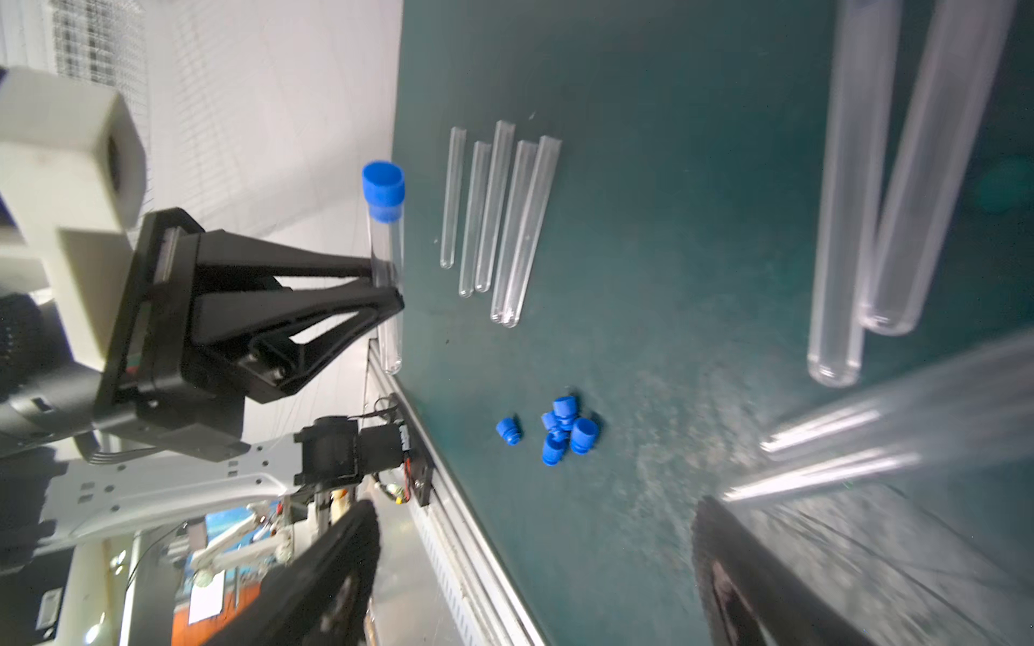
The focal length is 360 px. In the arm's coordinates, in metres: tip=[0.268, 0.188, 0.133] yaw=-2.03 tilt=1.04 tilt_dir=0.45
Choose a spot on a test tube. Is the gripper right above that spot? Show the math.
Test tube: at (849, 117)
Where the gripper would land: (749, 449)
Offset right in the picture ≈ 0.045 m
Offset up in the picture ≈ 0.130 m
Picture right, in the arm's axes = (cos(yaw), sin(yaw)) = (cos(-2.03), sin(-2.03)) = (-0.443, -0.896)
Picture up, in the arm's axes = (-sin(yaw), cos(yaw)) = (0.896, -0.443)
Move = offset right × picture right + offset up × picture up = 0.045 × (-0.443, -0.896) + 0.130 × (0.896, -0.443) = (0.097, -0.098) m
Goal = tip + move = (0.268, 0.188) + (0.097, -0.098) = (0.365, 0.090) m
Distance to move = √(0.097² + (-0.098)²) = 0.138 m
Lined up (within 0.02 m)? 0.138 ≥ 0.02, so no
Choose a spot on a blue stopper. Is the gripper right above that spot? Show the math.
Blue stopper: at (583, 434)
Where the gripper would land: (749, 449)
Offset right in the picture ≈ -0.098 m
Offset up in the picture ≈ -0.009 m (measured in the arm's xy plane; from this camera angle, the point appears above the landing spot)
Picture right, in the arm's axes = (cos(yaw), sin(yaw)) = (cos(-2.03), sin(-2.03)) = (-0.443, -0.896)
Picture up, in the arm's axes = (-sin(yaw), cos(yaw)) = (0.896, -0.443)
Move = offset right × picture right + offset up × picture up = -0.098 × (-0.443, -0.896) + (-0.009) × (0.896, -0.443) = (0.035, 0.092) m
Goal = tip + move = (0.268, 0.188) + (0.035, 0.092) = (0.303, 0.280) m
Distance to move = √(0.035² + 0.092²) = 0.098 m
Lined up (within 0.02 m)? 0.098 ≥ 0.02, so no
